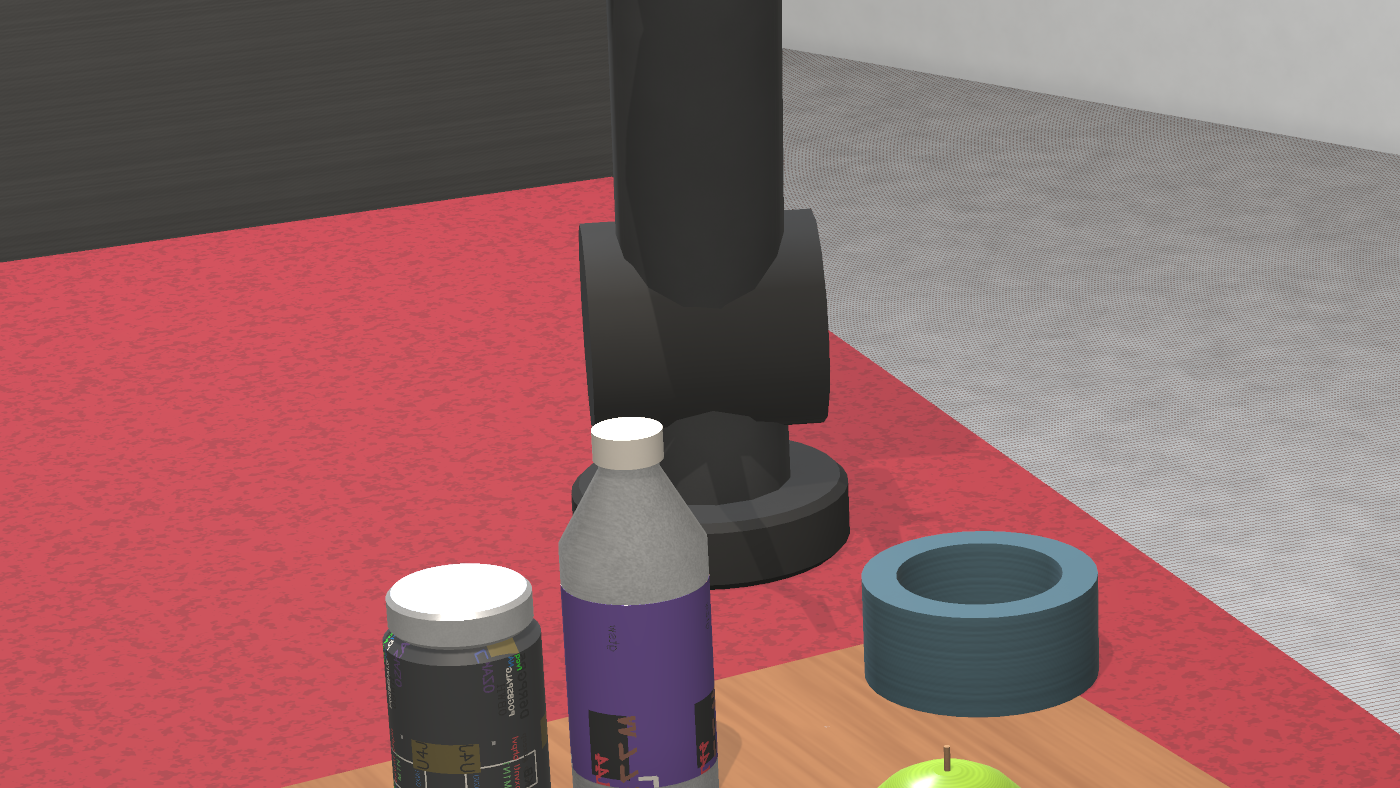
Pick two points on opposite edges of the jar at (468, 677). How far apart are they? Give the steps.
Actual size: about 6.3 cm
Endpoints: (386, 683), (543, 673)
Size in the image = sqrt((543 - 386)^2 + (683 - 673)^2) = 157 px
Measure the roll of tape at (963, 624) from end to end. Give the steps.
Actual size: about 10.6 cm
Endpoints: (863, 627), (1098, 621)
Size in the image = sqrt((1098 - 863)^2 + (627 - 621)^2) = 235 px
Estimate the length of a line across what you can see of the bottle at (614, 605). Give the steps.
Actual size: about 6.2 cm
Endpoints: (562, 608), (710, 600)
Size in the image = sqrt((710 - 562)^2 + (608 - 600)^2) = 148 px
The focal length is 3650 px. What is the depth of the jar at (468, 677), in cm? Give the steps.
Distance = focal length * actual size / size in the image = 3650 * 6.3 / 157 = 146.5 cm
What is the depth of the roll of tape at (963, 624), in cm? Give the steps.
Distance = focal length * actual size / size in the image = 3650 * 10.6 / 235 = 164.6 cm
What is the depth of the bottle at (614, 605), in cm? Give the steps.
Distance = focal length * actual size / size in the image = 3650 * 6.2 / 148 = 152.9 cm
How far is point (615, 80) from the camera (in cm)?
172.6
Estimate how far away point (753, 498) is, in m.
1.813
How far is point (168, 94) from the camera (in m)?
2.409
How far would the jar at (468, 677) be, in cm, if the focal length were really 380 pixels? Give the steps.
Distance = focal length * actual size / size in the image = 380 * 6.3 / 157 = 15.2 cm
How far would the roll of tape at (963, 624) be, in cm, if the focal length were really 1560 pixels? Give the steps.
Distance = focal length * actual size / size in the image = 1560 * 10.6 / 235 = 70.4 cm
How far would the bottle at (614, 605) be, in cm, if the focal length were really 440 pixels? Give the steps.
Distance = focal length * actual size / size in the image = 440 * 6.2 / 148 = 18.4 cm
